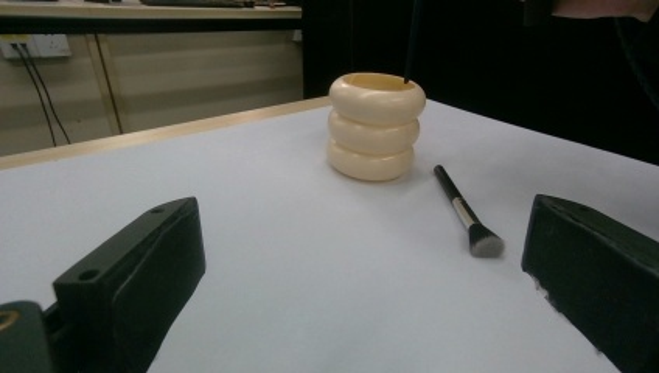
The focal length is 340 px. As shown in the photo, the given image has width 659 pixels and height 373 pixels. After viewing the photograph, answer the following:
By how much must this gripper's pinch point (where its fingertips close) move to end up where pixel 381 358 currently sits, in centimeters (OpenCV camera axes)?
(2.0, 9.1, 7.8)

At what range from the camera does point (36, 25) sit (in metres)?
0.821

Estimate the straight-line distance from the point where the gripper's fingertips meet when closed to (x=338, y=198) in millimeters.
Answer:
221

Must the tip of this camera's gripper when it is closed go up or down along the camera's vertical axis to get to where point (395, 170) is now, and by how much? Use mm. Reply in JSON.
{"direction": "up", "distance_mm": 23}

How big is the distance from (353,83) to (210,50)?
4.502 ft

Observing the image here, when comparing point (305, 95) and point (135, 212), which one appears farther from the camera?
point (305, 95)

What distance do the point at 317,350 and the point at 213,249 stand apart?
0.115m

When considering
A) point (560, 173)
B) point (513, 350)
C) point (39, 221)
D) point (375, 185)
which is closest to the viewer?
point (513, 350)

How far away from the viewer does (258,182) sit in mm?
349

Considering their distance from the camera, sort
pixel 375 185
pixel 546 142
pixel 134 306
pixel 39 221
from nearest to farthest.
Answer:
pixel 134 306 < pixel 39 221 < pixel 375 185 < pixel 546 142

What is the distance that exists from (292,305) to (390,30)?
4.001ft

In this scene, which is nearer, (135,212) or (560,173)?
(135,212)

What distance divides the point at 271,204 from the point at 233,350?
0.149 meters

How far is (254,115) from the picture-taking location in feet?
1.926

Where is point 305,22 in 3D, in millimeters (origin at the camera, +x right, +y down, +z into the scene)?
(-94, -686, 1406)

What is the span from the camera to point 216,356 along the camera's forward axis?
184mm

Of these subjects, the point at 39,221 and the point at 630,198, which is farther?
the point at 630,198

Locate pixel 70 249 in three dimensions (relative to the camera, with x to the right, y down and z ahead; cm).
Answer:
(-19.1, 4.7, 24.7)

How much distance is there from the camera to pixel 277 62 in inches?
70.32

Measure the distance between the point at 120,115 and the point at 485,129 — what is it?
1422 mm

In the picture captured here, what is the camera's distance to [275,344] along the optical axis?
7.62 inches

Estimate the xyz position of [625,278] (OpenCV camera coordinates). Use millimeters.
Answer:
(56, 17, 63)

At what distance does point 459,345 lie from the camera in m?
0.201

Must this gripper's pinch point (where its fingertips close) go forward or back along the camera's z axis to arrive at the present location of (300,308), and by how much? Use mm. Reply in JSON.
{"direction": "forward", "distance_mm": 104}

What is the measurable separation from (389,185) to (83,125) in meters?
1.407

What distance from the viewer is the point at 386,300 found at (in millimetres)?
227

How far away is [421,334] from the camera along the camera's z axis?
20.5 centimetres
